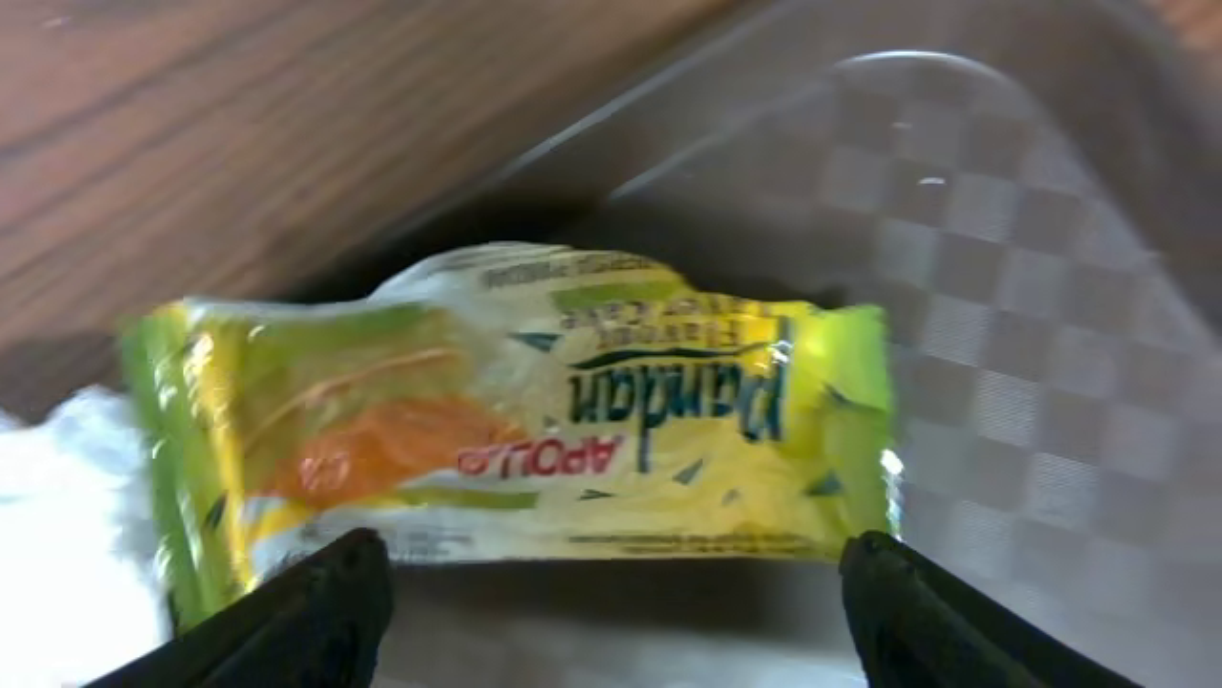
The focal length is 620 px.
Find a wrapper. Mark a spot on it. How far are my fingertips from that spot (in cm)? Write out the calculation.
Where the fingertips would meet: at (610, 563), depth ≈ 9.5 cm
Wrapper: at (548, 408), depth ≈ 10.4 cm
Forward = object depth - fingertip depth = 10.4 - 9.5 = 0.9 cm
Right of the fingertips ≈ -1.0 cm
Down from the fingertips ≈ -2.3 cm
Distance = √(forward² + right² + down²) = √(0.9² + (-1.0)² + (-2.3)²) = 2.7 cm
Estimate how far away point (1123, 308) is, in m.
0.118
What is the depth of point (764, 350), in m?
0.104
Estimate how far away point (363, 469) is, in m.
0.103
